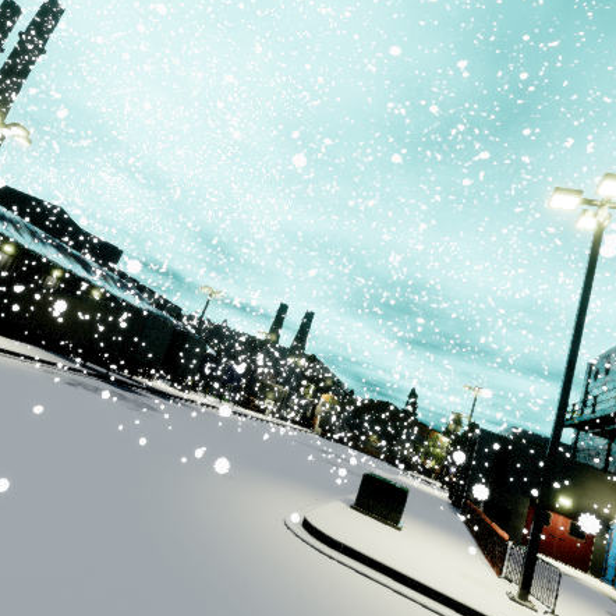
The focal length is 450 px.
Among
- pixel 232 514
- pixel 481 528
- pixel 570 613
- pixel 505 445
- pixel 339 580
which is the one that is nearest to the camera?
pixel 339 580

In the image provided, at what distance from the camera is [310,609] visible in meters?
6.02

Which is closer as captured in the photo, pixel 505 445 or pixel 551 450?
pixel 551 450

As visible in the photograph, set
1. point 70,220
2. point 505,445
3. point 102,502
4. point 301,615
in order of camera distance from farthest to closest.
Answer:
point 70,220, point 505,445, point 102,502, point 301,615

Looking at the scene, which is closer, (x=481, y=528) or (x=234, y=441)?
(x=481, y=528)

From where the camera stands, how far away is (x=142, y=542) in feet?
19.0

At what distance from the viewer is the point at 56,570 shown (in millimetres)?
4280

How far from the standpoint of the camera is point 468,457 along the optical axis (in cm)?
3293

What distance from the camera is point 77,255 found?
35.7 m

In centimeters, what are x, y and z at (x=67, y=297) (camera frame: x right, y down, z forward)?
(-1513, -63, 2644)

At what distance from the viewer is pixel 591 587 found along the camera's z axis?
19645mm

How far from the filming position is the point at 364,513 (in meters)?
13.5

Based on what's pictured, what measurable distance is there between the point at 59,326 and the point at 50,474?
2221cm

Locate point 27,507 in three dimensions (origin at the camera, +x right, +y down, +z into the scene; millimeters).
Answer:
(-3507, 2487, 5313)

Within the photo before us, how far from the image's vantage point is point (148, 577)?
4.96m

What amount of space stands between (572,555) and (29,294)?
1339 inches

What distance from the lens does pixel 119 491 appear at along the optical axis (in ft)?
24.2

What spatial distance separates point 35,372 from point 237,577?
49.2ft

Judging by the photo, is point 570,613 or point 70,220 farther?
point 70,220

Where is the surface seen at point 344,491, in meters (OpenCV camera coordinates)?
(1.41, 7.66, 19.34)

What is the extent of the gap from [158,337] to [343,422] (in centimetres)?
5870

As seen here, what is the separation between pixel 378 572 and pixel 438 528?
948 centimetres

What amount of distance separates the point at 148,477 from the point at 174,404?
64.5 feet
